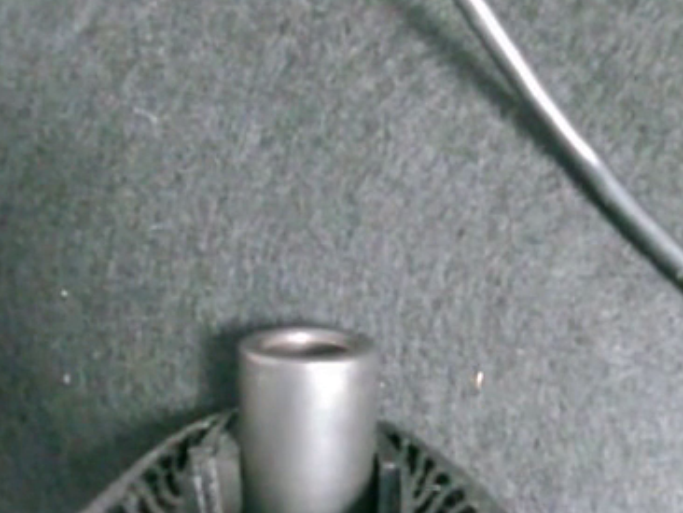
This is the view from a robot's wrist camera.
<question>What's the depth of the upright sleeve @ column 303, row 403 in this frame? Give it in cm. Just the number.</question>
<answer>10.8</answer>
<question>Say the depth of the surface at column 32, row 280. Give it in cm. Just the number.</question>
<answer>14.1</answer>
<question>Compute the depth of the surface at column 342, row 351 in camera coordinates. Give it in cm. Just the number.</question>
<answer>11.3</answer>
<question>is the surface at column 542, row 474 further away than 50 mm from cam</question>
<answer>Yes</answer>
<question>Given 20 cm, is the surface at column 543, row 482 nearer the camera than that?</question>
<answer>Yes</answer>
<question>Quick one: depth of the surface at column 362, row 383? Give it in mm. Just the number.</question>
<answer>111</answer>
